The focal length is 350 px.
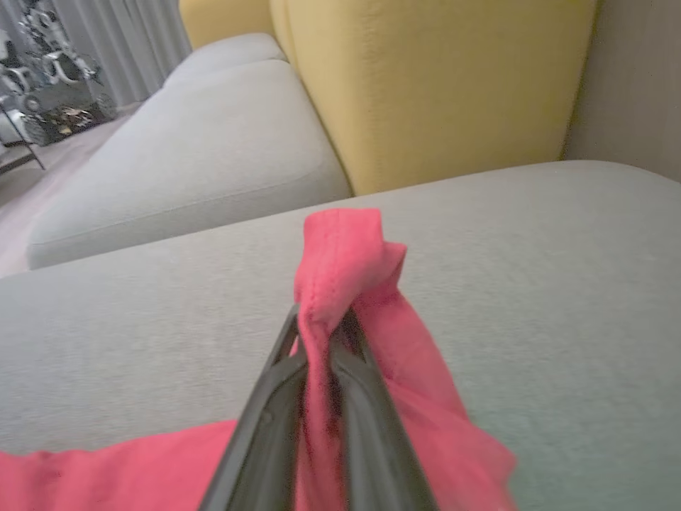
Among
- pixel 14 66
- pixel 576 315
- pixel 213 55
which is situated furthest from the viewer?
pixel 14 66

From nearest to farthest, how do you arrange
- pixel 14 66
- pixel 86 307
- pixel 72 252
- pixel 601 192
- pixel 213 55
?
pixel 86 307 < pixel 601 192 < pixel 72 252 < pixel 213 55 < pixel 14 66

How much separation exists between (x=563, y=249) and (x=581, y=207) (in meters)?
0.073

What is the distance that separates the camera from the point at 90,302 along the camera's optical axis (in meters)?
0.300

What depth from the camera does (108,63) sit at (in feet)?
9.922

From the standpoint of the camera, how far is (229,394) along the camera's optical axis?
20.1 centimetres

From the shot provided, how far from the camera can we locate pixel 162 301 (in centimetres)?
28.2

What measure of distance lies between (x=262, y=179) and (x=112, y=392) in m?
0.402

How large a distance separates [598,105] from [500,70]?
15.6 centimetres

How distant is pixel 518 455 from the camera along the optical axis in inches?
6.40

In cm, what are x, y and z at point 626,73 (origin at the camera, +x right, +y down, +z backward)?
(34.5, -21.9, -44.8)

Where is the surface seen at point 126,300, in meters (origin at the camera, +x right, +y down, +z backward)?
(-0.188, 0.039, -0.293)

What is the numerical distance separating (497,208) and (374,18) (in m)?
0.259

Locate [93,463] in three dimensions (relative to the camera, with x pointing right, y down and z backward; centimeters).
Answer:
(-12.5, 10.5, -15.8)

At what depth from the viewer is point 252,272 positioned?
29.6cm

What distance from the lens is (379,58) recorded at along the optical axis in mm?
435

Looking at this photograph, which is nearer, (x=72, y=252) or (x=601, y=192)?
(x=601, y=192)

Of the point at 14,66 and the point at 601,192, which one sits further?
the point at 14,66

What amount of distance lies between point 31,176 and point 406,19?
8.355 feet

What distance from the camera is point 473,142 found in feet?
1.651

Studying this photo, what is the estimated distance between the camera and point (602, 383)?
186 millimetres

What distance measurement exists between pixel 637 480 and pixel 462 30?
44.4 centimetres

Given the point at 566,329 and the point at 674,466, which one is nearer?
the point at 674,466
